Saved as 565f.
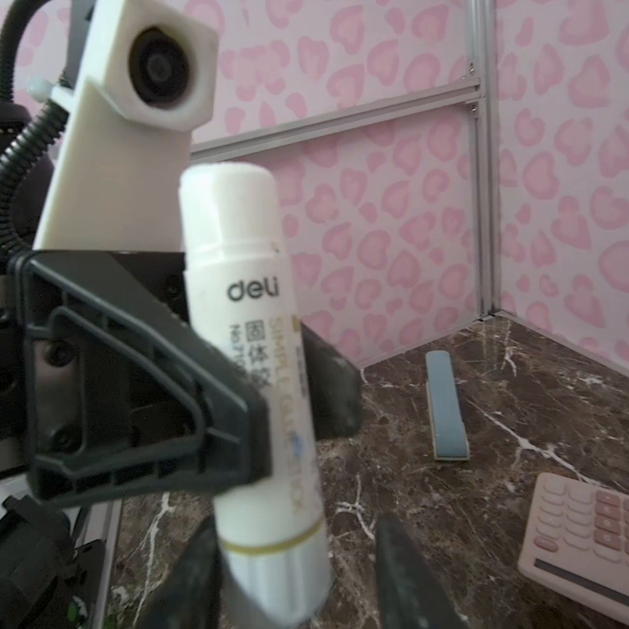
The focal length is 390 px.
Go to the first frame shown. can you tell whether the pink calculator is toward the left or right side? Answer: Right.
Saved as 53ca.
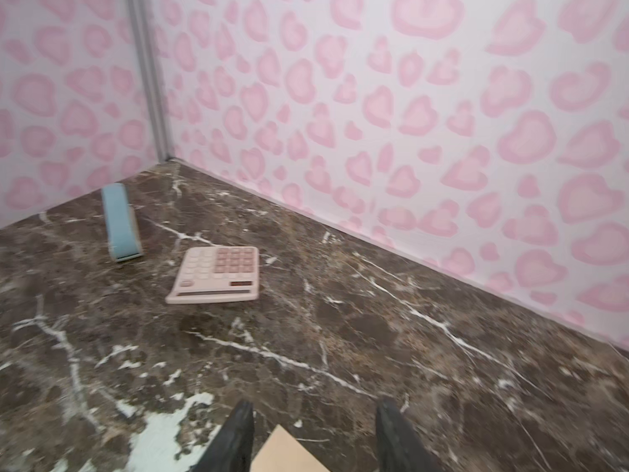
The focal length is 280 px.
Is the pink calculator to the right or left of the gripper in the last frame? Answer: Left.
